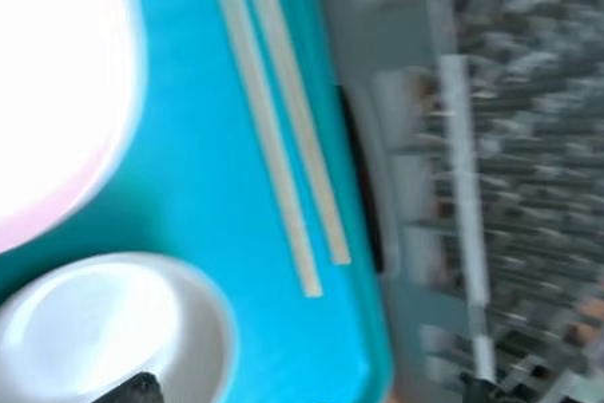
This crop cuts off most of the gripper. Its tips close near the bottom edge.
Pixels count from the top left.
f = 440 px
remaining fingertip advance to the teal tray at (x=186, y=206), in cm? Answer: 17.4 centimeters ahead.
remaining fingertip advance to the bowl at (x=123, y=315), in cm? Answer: 13.4 centimeters ahead.
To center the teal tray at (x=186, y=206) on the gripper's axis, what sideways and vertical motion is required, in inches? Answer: It's 3.0 inches left and 0.9 inches down in the gripper's frame.
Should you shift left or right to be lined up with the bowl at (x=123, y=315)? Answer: For the bowl at (x=123, y=315), it's left.
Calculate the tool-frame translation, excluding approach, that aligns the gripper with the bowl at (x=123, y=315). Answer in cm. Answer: To center the bowl at (x=123, y=315) on the tool axis, the gripper moves 10.9 centimeters left and 7.5 centimeters down.
